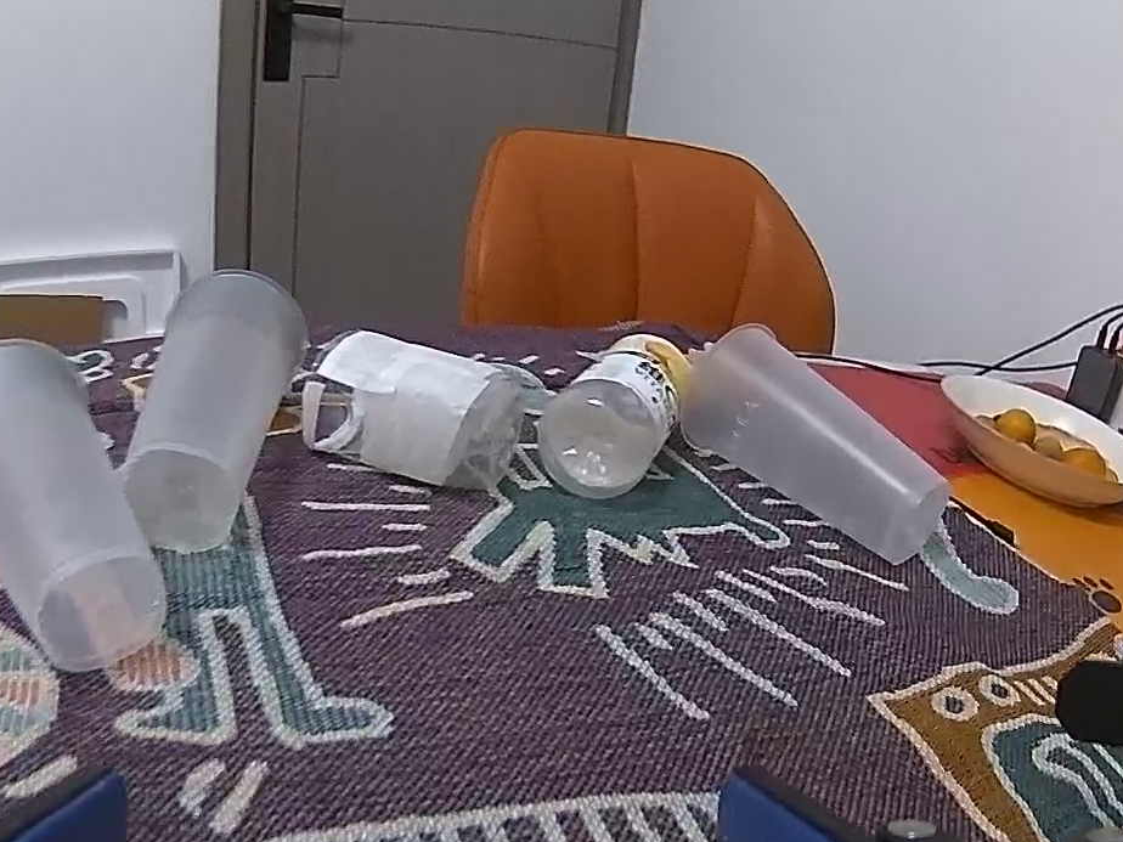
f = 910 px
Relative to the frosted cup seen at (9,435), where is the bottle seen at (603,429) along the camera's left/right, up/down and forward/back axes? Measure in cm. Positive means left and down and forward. [-26.3, -1.6, 11.6]
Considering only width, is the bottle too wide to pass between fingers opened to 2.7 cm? yes
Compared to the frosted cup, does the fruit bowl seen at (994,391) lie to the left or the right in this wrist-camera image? right
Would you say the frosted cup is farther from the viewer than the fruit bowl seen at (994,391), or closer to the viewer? closer
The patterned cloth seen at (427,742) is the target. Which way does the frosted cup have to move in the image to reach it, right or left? right
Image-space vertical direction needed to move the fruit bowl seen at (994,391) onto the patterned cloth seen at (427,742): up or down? down
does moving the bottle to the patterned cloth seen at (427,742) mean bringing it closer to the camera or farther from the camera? closer
